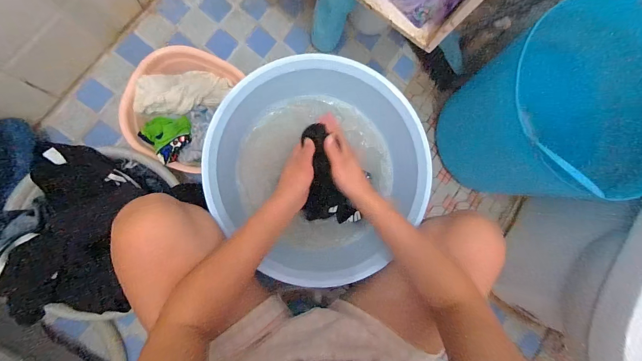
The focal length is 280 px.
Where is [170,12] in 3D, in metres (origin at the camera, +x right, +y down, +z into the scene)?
(-0.394, -0.439, 0.738)

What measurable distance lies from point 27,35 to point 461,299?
0.893 meters

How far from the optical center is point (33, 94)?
0.625 metres

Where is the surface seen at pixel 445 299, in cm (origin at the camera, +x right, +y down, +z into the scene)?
(16.0, 15.3, 36.2)

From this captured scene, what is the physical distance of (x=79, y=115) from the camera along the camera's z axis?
2.381 feet

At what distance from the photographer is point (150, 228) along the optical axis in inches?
13.43

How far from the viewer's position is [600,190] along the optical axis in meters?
0.662

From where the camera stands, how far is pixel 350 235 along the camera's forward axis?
55.0 cm

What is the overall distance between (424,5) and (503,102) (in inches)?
22.87

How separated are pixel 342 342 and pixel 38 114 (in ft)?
2.697

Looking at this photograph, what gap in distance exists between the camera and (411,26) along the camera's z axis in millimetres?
496

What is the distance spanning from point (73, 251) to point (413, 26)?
0.797 m

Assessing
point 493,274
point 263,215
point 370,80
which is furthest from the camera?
point 370,80

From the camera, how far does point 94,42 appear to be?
2.184ft

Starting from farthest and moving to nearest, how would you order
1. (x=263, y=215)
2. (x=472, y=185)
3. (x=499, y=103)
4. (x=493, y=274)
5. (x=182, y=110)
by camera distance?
(x=472, y=185) → (x=499, y=103) → (x=182, y=110) → (x=493, y=274) → (x=263, y=215)

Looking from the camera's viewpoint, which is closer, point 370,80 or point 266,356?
point 266,356

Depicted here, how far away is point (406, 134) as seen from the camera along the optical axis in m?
0.543

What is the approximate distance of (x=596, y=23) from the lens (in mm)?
679

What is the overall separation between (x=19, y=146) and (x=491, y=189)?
129.4cm

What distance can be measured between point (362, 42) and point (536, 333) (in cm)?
104.8

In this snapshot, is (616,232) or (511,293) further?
(511,293)

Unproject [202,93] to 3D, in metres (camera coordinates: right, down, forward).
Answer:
(-0.284, -0.209, 0.679)

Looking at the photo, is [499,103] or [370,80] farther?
[499,103]
